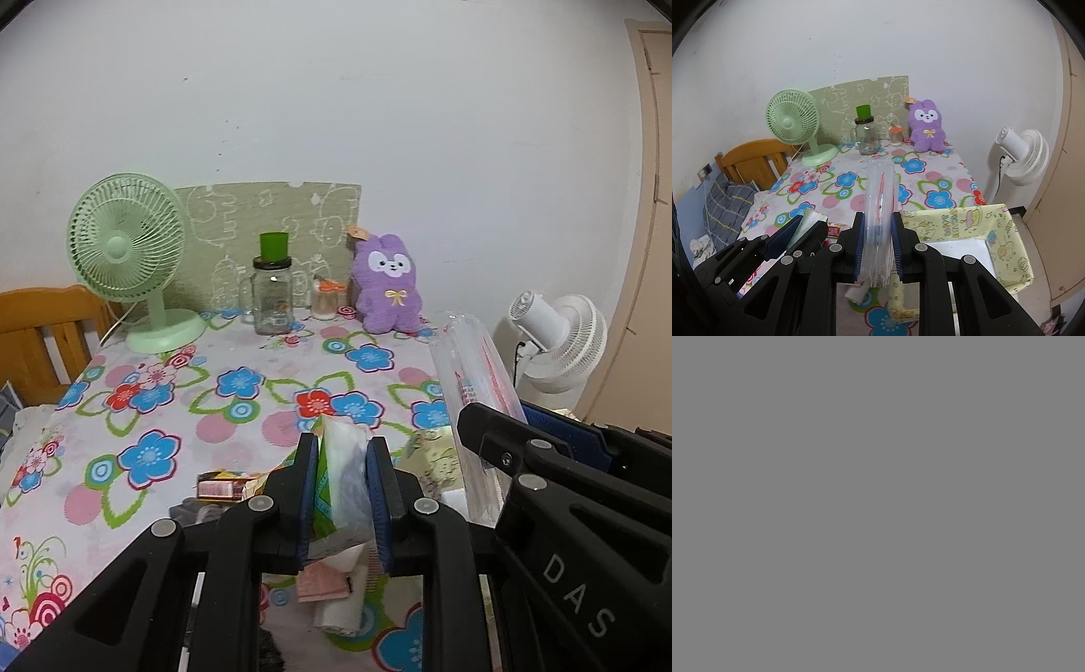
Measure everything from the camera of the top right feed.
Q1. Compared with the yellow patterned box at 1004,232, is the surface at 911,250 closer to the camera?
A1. yes

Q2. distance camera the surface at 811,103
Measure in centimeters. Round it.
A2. 45 cm

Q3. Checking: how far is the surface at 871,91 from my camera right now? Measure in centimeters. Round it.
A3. 60 cm

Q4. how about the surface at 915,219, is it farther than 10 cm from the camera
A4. yes

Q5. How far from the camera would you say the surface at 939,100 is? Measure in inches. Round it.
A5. 23 in

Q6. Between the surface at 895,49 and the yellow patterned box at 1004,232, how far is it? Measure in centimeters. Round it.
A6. 68 cm

